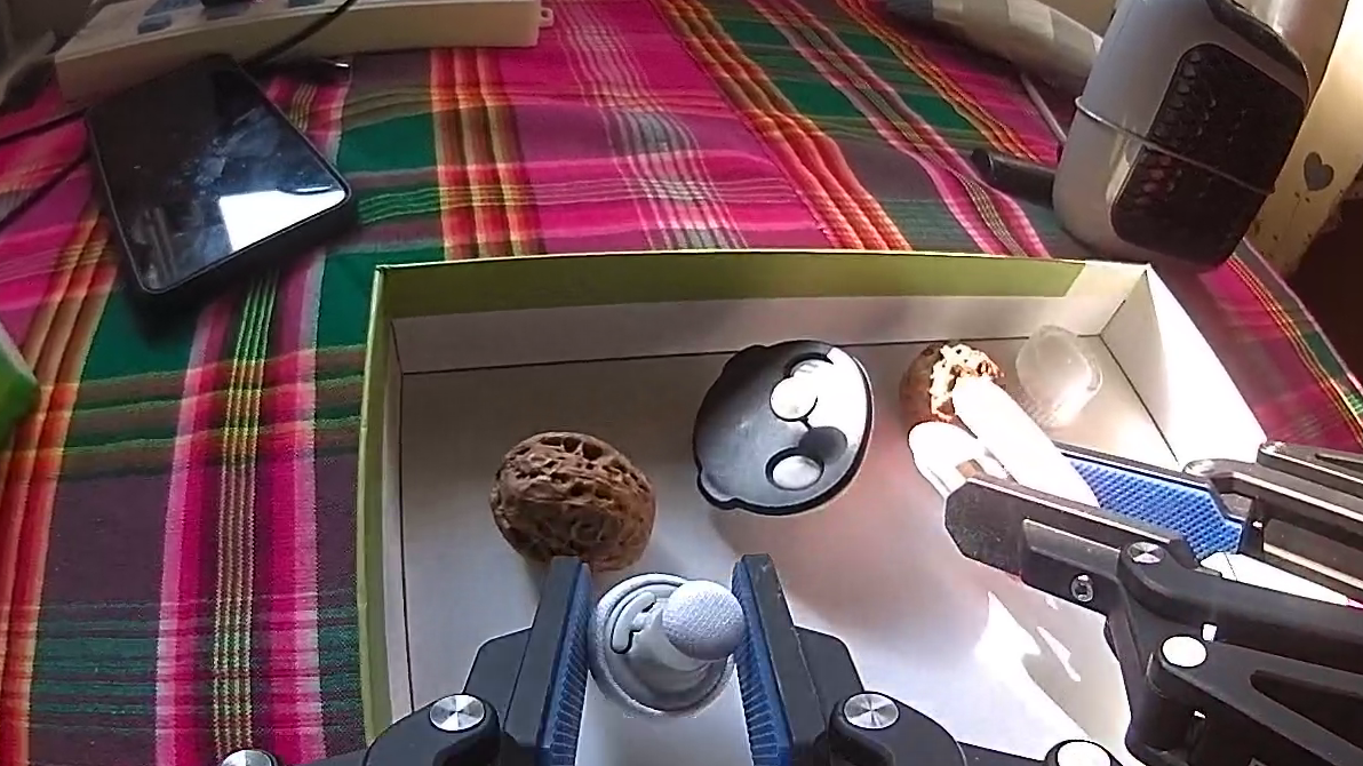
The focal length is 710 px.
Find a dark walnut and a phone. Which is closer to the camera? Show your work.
Dark walnut: at (567, 495), depth ≈ 12.3 cm
Phone: at (212, 185), depth ≈ 19.1 cm
Comparison: 12.3 < 19.1
Closer to the camera: dark walnut
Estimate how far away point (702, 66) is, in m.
0.31
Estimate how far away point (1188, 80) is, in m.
0.19
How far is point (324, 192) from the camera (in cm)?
19.5
